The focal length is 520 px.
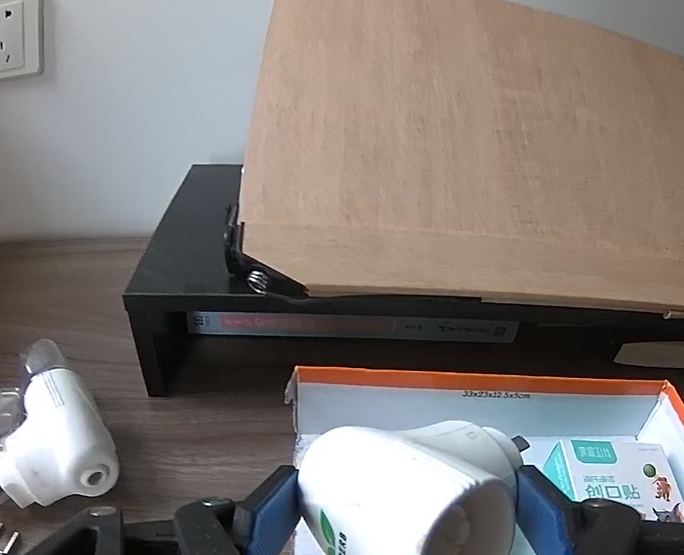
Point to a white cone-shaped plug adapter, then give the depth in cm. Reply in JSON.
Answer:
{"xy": [411, 517], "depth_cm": 9.8}

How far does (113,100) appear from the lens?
40.5 cm

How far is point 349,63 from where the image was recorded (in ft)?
1.07

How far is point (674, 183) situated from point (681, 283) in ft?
0.32

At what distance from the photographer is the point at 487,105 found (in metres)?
0.32

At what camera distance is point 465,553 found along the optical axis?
0.11 m

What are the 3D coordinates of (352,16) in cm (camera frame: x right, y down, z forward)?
(0.2, -19.3, 34.4)

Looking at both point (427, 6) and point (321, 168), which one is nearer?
point (321, 168)

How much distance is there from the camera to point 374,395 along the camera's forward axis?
0.861 feet

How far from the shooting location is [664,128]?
34.2 cm

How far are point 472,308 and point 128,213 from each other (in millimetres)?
345

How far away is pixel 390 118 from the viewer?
30.9 cm

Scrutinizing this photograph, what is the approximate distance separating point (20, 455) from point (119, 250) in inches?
10.45

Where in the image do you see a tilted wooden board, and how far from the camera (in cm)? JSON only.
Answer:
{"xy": [480, 158], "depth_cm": 30.4}

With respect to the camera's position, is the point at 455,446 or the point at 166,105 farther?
the point at 166,105

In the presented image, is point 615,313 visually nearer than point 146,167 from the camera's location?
Yes

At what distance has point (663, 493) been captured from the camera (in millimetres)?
211

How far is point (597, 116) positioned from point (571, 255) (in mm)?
138

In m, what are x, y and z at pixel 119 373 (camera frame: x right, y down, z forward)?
(-0.146, 0.057, 0.311)
